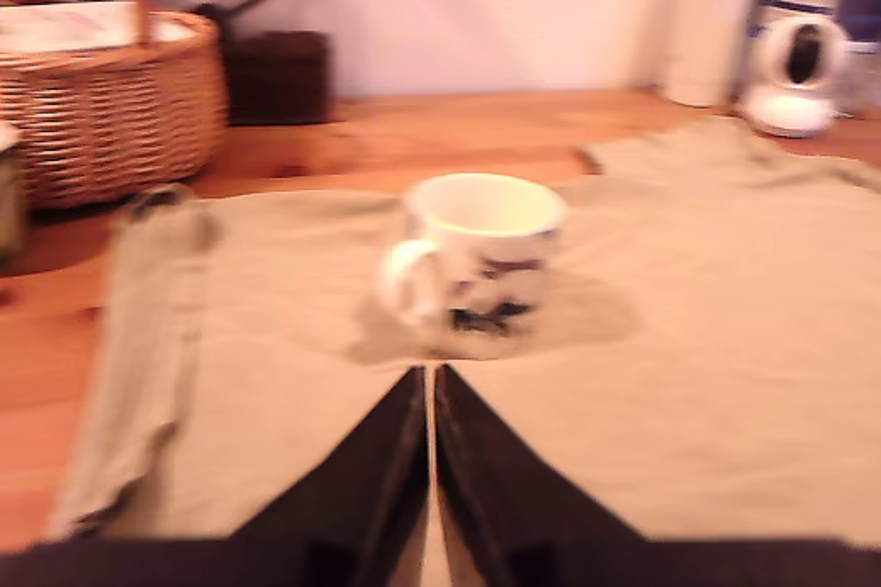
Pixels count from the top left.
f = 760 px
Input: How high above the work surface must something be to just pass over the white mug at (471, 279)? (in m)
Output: 0.070
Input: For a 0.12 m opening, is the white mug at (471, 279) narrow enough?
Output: yep
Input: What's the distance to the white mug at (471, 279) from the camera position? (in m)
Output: 0.394
